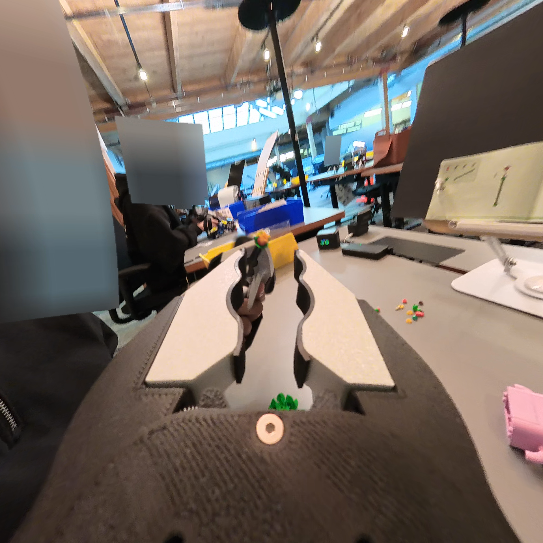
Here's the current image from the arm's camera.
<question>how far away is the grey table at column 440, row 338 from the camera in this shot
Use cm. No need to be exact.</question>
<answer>Roughly 35 cm from the viewpoint.</answer>
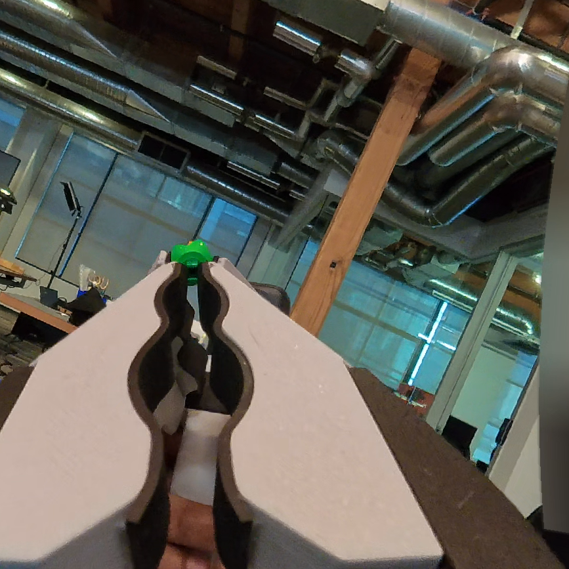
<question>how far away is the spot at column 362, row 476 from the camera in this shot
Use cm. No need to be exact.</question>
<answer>Roughly 8 cm from the viewpoint.</answer>
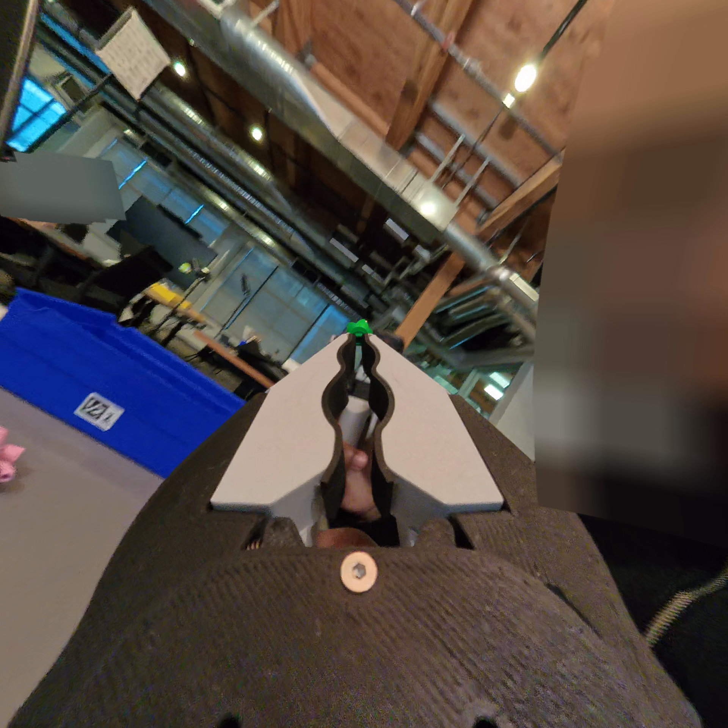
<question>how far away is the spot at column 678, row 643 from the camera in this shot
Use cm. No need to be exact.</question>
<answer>Roughly 19 cm from the viewpoint.</answer>
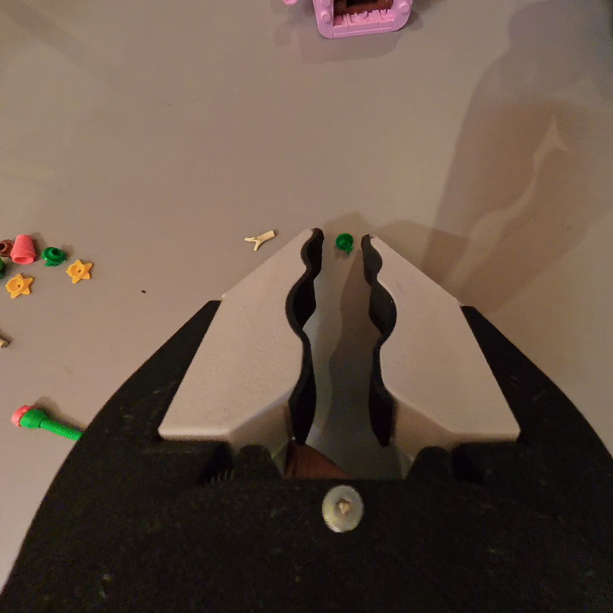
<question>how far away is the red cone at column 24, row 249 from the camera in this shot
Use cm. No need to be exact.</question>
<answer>Roughly 16 cm from the viewpoint.</answer>
